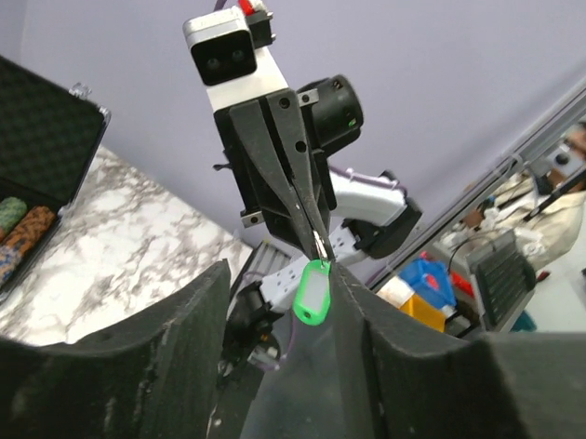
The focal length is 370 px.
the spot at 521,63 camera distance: 66 cm
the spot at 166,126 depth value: 90 cm
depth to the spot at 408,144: 78 cm
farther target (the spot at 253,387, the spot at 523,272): the spot at 523,272
